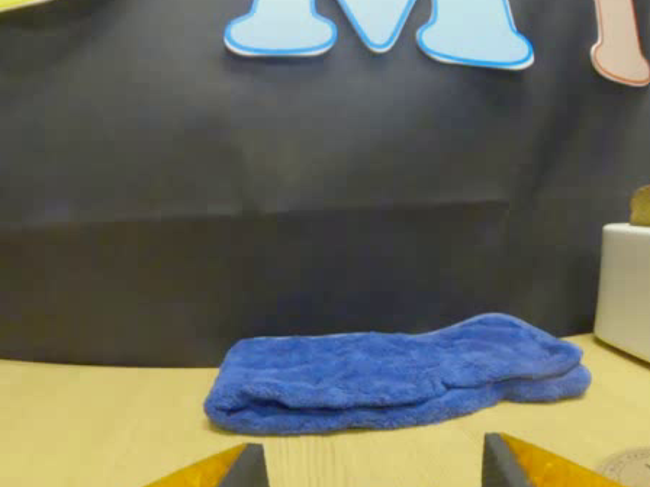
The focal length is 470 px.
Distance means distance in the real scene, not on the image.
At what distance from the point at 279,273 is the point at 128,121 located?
26.1 centimetres

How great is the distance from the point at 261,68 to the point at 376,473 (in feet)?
1.533

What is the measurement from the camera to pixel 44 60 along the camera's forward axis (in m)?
0.450

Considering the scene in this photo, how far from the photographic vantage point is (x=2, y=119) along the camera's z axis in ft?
1.462

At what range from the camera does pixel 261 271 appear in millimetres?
506

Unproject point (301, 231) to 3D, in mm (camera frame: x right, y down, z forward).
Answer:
(-26, -15, 506)

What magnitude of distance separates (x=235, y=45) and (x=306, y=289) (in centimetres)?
32.7

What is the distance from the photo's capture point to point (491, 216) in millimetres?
530

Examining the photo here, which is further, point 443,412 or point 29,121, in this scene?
point 29,121

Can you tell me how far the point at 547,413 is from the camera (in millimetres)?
357

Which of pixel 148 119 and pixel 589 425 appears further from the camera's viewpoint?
pixel 148 119

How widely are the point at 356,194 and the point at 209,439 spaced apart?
323mm

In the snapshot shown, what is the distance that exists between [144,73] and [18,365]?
429mm

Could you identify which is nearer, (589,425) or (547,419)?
(589,425)

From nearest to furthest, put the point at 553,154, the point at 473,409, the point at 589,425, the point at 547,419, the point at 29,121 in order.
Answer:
the point at 589,425 → the point at 547,419 → the point at 473,409 → the point at 29,121 → the point at 553,154

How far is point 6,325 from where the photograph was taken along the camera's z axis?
0.478 m

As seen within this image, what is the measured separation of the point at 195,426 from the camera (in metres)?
0.365

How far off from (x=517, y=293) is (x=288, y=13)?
481 millimetres

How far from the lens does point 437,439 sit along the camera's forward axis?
335 mm

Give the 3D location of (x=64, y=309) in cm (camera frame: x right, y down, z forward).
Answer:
(-31.1, 8.7, 48.5)

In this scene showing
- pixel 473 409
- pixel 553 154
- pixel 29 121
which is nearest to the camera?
pixel 473 409

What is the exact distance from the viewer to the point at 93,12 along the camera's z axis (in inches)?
18.03

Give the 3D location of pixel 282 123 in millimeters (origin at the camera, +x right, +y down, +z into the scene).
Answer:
(-49, -150, 495)
